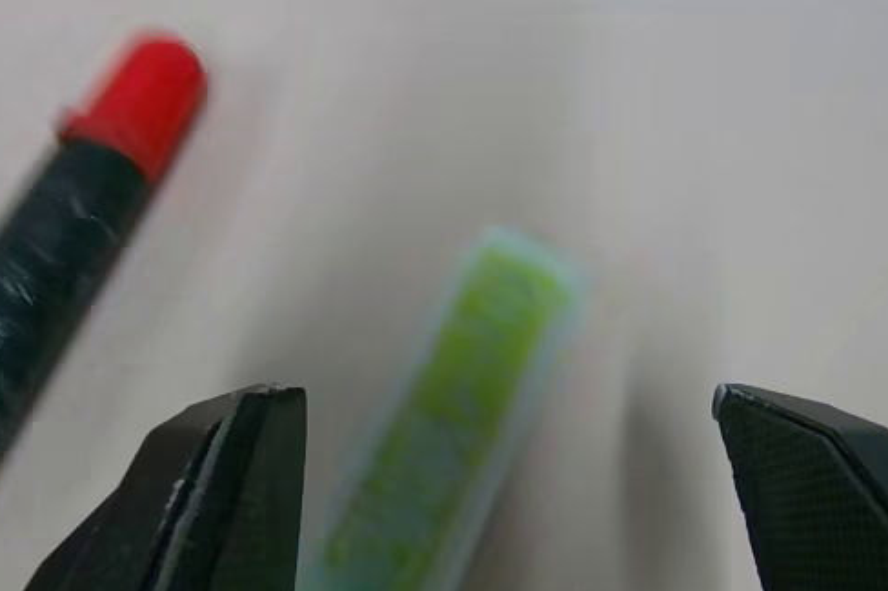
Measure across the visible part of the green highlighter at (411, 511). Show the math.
Physical size ≈ 2.3 cm
Endpoints: (342, 482), (476, 539)
Size in the image = √((476 - 342)² + (539 - 482)²) = 146 px
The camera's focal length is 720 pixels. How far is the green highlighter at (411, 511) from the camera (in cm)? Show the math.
Depth = focal length · physical size / size in the image = 720 · 2.3 / 146 = 11.3 cm
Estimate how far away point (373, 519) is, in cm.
11.2
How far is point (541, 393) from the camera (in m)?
0.13
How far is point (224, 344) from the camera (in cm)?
12.9
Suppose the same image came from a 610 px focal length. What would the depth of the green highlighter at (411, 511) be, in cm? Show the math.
Depth = focal length · physical size / size in the image = 610 · 2.3 / 146 = 9.6 cm
